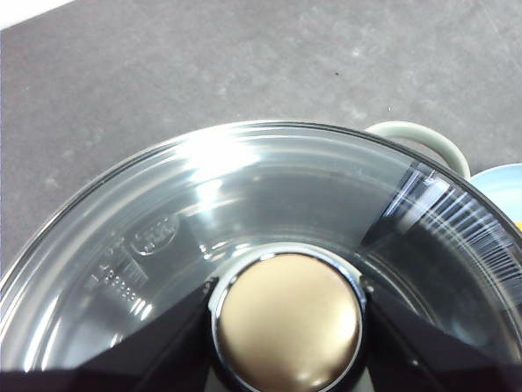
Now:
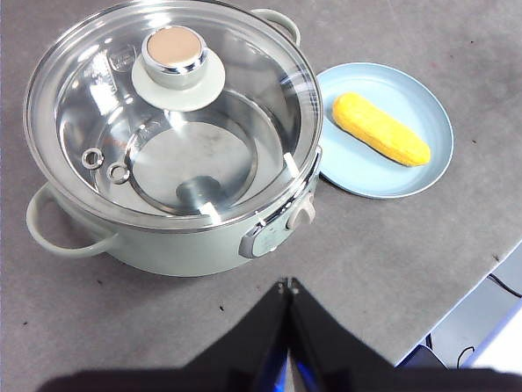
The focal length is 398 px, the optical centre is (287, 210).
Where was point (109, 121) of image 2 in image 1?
hidden
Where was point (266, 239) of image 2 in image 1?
out of view
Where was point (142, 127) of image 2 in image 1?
hidden
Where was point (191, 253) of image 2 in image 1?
out of view
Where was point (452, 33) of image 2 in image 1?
out of view
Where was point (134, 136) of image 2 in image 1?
hidden
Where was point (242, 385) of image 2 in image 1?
on the gripper
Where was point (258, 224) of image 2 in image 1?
out of view
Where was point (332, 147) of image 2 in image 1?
hidden
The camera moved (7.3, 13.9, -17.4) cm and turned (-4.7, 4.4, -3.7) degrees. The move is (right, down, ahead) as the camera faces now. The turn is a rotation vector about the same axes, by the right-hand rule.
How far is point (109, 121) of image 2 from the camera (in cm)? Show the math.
Same point in image 1: hidden, so can't triangulate
Depth by eye ≈ 38.5 cm
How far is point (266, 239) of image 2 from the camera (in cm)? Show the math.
Same point in image 1: out of view, so can't triangulate
Depth by eye ≈ 35.7 cm
